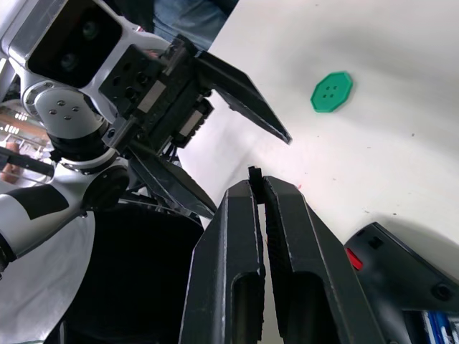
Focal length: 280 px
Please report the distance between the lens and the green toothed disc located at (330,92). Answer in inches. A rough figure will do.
The green toothed disc located at (330,92) sits about 11 inches away.

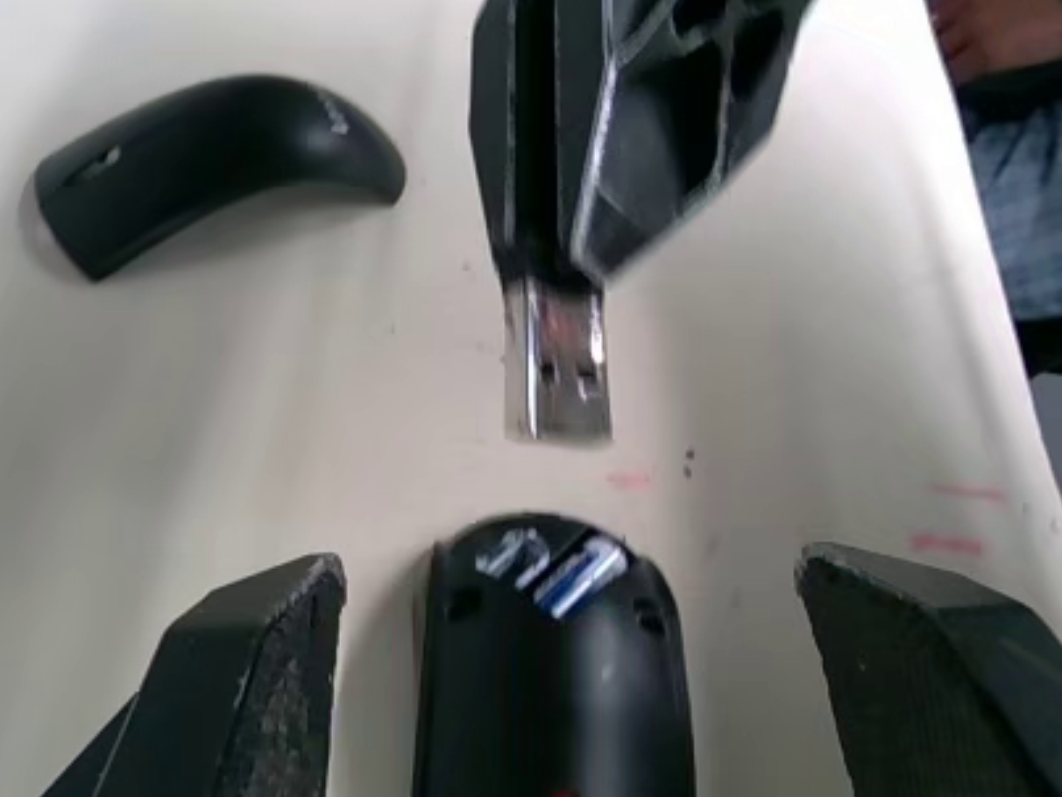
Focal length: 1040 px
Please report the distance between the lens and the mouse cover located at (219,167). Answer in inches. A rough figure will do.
The mouse cover located at (219,167) sits about 12 inches away.

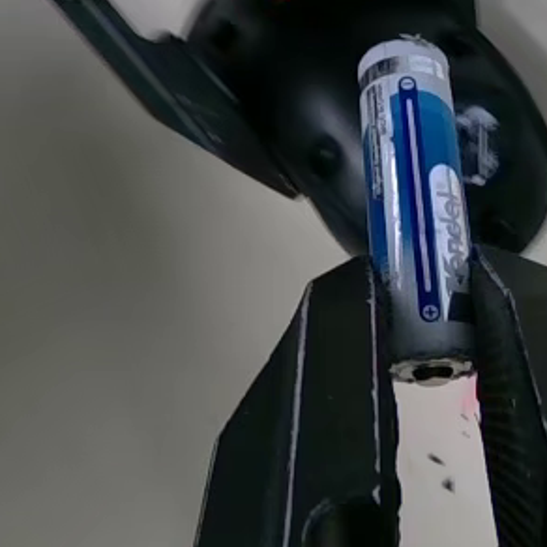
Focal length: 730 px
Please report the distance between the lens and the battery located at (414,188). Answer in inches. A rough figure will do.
The battery located at (414,188) sits about 4 inches away.

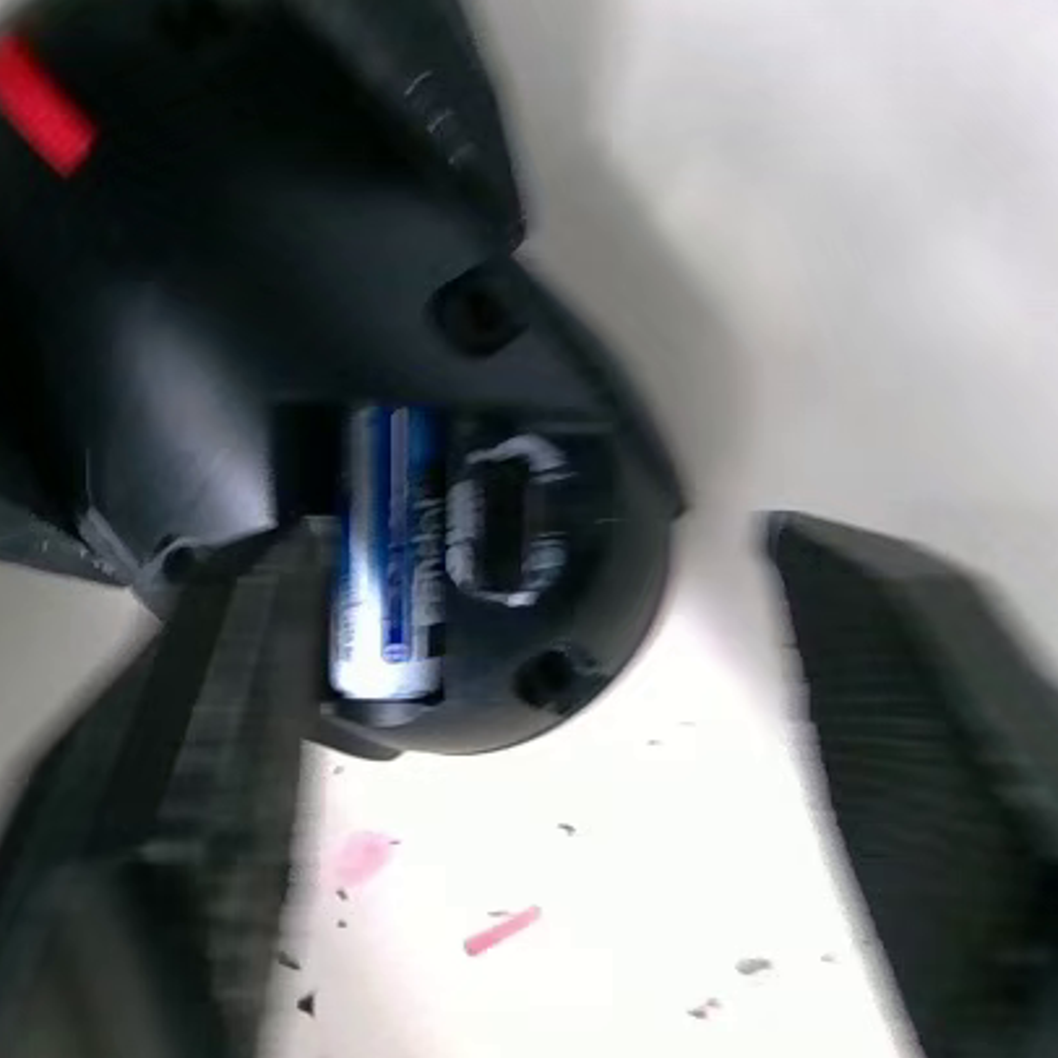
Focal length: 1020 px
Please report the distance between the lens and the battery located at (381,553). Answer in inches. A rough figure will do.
The battery located at (381,553) sits about 4 inches away.

